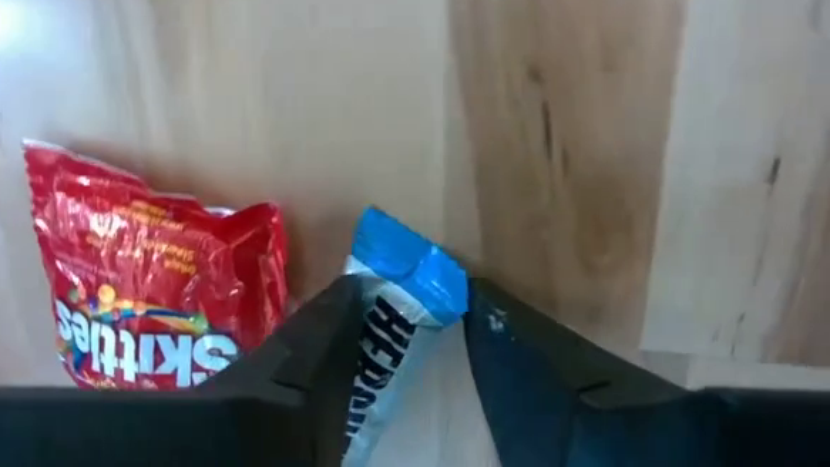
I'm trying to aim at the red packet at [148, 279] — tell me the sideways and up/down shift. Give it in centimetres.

5.9 centimetres left, then 1.0 centimetres up

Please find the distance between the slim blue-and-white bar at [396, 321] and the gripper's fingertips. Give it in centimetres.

about 1.7 centimetres

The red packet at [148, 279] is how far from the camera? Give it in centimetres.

about 9.8 centimetres

